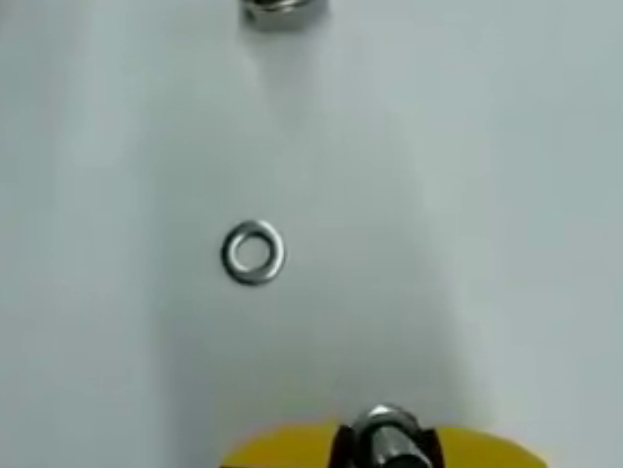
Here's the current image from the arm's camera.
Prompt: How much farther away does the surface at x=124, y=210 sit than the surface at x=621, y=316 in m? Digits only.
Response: 0.029

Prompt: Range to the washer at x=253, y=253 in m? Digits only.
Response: 0.143

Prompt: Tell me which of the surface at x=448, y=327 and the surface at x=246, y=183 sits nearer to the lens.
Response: surface at x=448, y=327

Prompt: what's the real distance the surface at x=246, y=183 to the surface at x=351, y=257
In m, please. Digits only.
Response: 0.041

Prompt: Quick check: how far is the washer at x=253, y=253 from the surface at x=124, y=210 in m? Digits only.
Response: 0.048

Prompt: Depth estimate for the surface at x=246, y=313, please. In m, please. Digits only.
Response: 0.138

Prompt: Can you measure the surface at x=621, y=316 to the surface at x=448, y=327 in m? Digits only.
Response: 0.057

